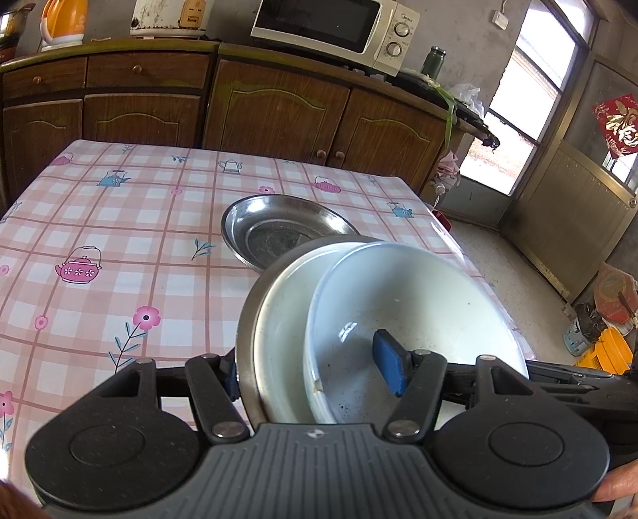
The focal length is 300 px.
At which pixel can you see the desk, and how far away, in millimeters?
(120,248), 329 millimeters

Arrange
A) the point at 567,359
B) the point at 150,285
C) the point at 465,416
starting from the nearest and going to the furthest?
the point at 465,416
the point at 150,285
the point at 567,359

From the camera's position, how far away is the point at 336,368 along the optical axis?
136 millimetres

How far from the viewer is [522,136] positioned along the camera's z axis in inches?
64.46

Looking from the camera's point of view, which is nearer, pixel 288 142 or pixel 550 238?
pixel 288 142

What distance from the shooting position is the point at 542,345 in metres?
1.23

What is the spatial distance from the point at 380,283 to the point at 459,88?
1.41m

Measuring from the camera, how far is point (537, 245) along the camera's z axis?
6.125 feet

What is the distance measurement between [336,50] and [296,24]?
14.1cm

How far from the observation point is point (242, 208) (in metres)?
0.43

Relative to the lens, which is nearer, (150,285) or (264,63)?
(150,285)

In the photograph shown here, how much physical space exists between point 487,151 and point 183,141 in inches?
74.46

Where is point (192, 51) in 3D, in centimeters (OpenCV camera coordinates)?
(-31.7, -56.2, 55.5)

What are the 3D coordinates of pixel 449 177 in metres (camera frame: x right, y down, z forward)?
(0.557, -0.401, 1.126)

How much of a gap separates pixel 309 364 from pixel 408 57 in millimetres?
1444

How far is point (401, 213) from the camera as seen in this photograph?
25.05 inches

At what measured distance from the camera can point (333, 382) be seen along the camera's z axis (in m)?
0.13

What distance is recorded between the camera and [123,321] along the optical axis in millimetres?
264
